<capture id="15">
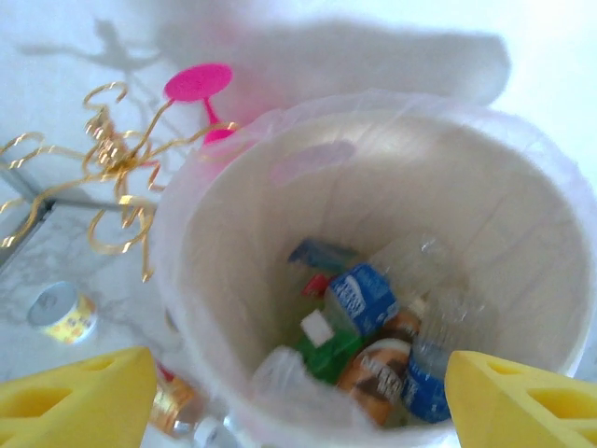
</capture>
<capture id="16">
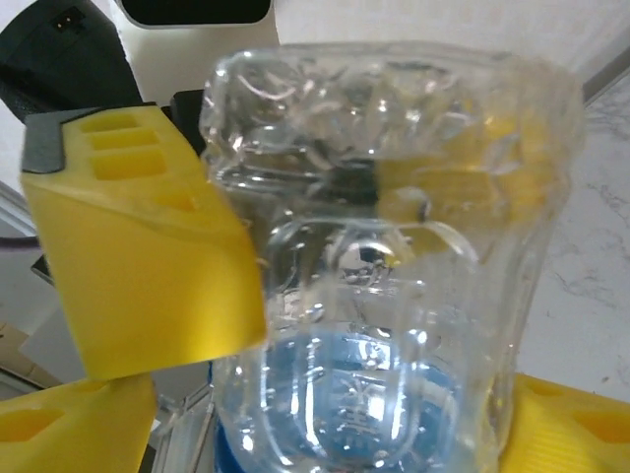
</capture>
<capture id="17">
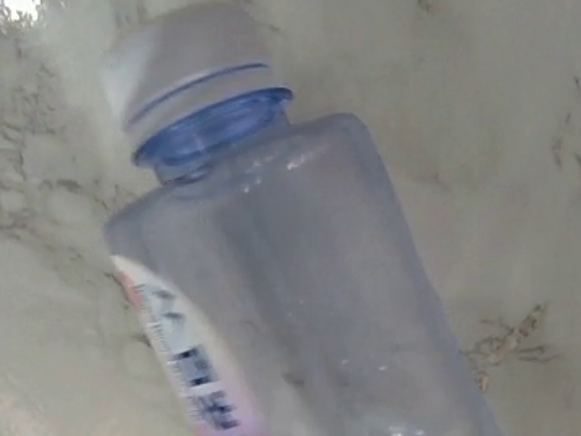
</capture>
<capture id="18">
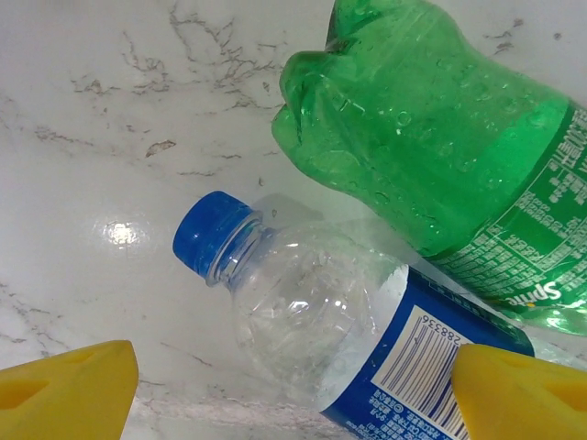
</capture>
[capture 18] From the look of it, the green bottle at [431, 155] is 9.2 centimetres from the camera.
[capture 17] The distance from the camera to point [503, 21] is 16.4 centimetres.
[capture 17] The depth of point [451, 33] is 16.2 centimetres.
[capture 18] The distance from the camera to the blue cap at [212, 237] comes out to 12.2 centimetres.
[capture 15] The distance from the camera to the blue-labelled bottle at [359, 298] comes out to 34.7 centimetres.
